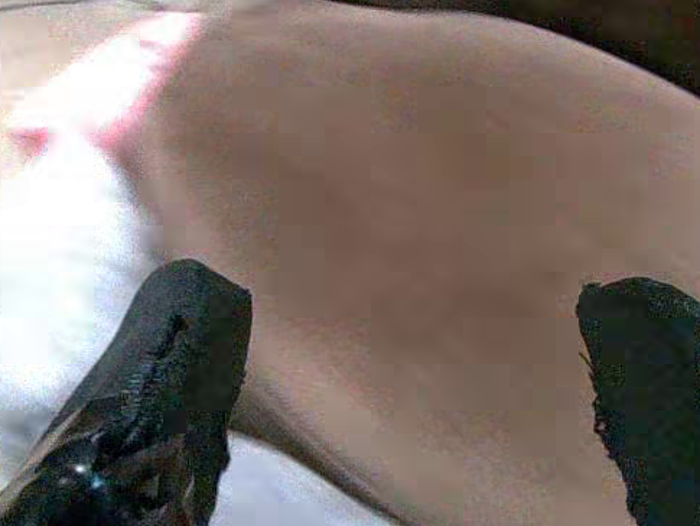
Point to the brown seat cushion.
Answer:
[442,234]

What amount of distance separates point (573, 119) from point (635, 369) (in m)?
0.435

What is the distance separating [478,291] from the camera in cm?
33.5

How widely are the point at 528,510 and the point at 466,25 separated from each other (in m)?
0.520

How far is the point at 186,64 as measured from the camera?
0.560m

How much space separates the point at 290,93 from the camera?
0.475 meters

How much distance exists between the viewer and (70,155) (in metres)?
0.467

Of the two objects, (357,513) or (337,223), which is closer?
(357,513)

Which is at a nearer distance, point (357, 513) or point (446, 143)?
point (357, 513)

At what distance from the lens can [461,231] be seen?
363 mm

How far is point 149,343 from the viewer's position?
0.071 meters

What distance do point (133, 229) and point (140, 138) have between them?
0.409ft

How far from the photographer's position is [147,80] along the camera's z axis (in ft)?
2.072

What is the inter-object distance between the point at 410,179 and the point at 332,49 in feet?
0.650

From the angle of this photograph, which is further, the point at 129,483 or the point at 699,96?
the point at 699,96

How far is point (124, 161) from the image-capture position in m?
0.504

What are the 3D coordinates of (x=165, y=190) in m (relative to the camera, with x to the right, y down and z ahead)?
(-0.140, -0.055, 0.450)

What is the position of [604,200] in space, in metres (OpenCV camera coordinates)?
(0.173, -0.043, 0.393)
